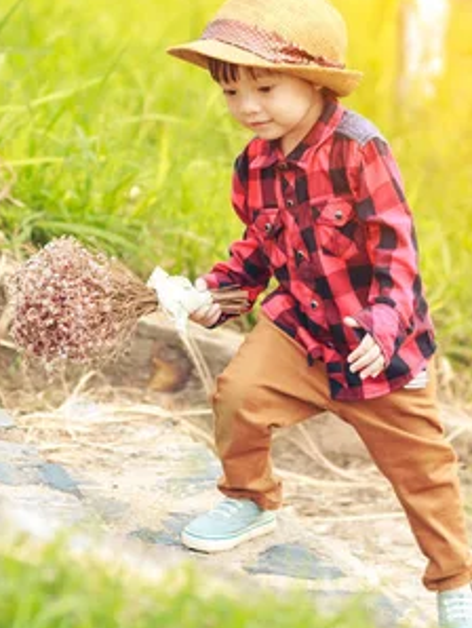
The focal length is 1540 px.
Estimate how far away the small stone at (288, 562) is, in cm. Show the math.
Opposite edges: (248, 565), (343, 575)
Physical size ≈ 16.2 cm
Size in pixels = √((343 − 248)² + (575 − 565)²) = 96 px
Depth = focal length × physical size / size in pixels = 1540 × 16.2 / 96 = 259.9 cm
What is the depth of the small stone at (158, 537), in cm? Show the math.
Opposite edges: (128, 535), (180, 540)
Physical size ≈ 9.2 cm
Size in pixels = √((180 − 128)² + (540 − 535)²) = 52 px
Depth = focal length × physical size / size in pixels = 1540 × 9.2 / 52 = 272.5 cm
